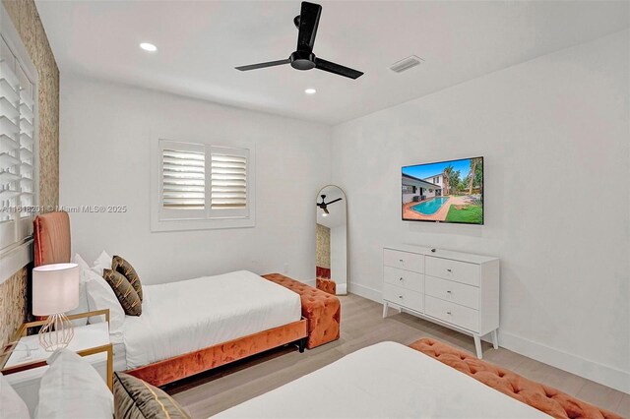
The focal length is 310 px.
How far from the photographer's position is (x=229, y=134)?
423 cm

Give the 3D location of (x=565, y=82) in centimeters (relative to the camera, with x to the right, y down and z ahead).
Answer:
(215, -110, 268)

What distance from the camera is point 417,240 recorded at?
3.92 metres

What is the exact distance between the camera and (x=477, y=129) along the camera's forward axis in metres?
3.31

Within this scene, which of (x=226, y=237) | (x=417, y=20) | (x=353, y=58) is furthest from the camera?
(x=226, y=237)

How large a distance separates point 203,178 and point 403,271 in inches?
108

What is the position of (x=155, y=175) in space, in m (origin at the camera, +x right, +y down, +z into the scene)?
(-1.89, -0.40, 3.68)

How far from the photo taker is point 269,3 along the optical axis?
205 centimetres

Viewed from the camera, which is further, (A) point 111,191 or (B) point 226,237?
(B) point 226,237

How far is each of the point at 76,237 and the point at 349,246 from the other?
3.53m

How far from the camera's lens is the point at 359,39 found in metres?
2.50

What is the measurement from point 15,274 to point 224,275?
2.08 m

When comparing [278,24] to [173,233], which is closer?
[278,24]

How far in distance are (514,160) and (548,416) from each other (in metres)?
2.41

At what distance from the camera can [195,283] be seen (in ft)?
11.2

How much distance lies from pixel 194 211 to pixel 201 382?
2041 millimetres

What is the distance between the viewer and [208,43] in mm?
2561

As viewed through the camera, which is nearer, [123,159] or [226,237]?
[123,159]

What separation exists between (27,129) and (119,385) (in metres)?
1.77

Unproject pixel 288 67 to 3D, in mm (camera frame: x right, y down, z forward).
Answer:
(-250, -1364, 2988)

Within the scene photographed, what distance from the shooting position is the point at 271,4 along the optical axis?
2059mm

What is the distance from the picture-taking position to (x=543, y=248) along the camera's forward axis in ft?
9.28

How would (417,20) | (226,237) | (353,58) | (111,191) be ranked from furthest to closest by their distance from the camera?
(226,237) → (111,191) → (353,58) → (417,20)
